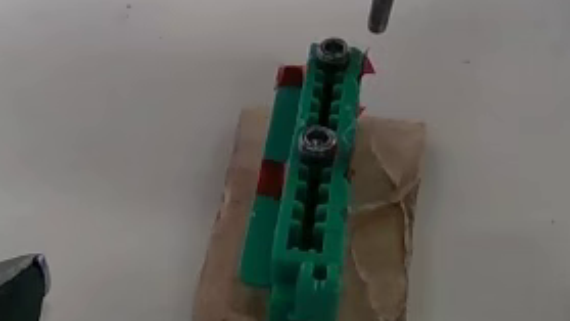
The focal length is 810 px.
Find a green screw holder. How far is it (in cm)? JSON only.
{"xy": [295, 242], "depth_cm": 9.7}
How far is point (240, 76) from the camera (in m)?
0.139
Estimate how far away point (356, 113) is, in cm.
11.2
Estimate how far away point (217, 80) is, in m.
0.138
